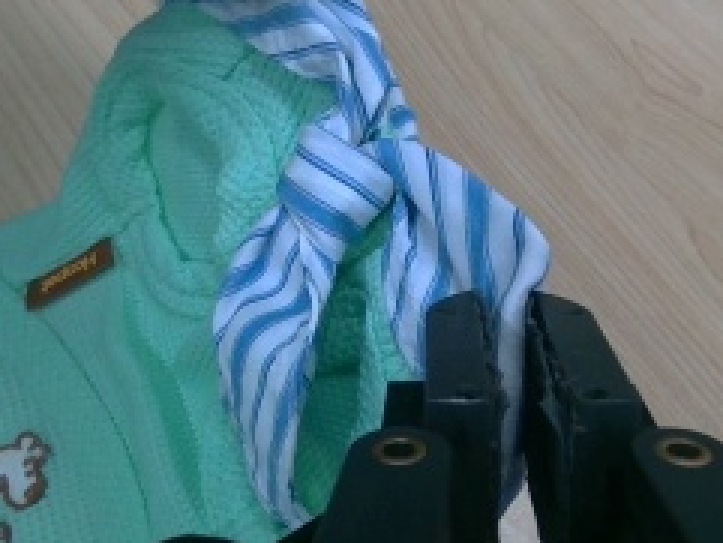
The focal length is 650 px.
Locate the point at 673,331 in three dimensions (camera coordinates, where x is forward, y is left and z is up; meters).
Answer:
(0.202, -0.103, -0.020)

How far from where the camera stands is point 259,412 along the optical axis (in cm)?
9.4

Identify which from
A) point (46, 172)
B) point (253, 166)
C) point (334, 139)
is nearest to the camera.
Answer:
point (334, 139)

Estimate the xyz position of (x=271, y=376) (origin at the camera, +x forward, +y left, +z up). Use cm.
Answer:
(9.3, 1.2, -1.5)

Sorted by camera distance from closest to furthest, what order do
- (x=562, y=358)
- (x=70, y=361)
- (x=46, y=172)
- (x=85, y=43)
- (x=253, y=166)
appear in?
(x=562, y=358)
(x=253, y=166)
(x=70, y=361)
(x=46, y=172)
(x=85, y=43)

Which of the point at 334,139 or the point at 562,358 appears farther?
the point at 334,139

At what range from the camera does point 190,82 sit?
127 mm

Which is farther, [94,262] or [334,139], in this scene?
[94,262]

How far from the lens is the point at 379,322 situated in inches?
3.84

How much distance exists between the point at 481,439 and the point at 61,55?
24.9cm

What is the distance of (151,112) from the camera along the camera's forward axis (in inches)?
5.70

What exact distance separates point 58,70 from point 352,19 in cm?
18.5

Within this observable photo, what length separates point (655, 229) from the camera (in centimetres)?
22.0

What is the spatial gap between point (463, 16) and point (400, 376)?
0.705ft

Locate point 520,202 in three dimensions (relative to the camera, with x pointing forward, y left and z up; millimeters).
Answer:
(227, -57, 24)

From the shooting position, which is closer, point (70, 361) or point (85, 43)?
point (70, 361)

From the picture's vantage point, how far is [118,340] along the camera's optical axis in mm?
214

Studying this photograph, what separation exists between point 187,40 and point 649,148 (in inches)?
6.97

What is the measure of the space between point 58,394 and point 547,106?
0.639ft

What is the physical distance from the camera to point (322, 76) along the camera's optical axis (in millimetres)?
112

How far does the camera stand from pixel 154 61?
131 mm

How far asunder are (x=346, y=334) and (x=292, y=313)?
11 mm

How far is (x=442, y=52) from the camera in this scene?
261mm
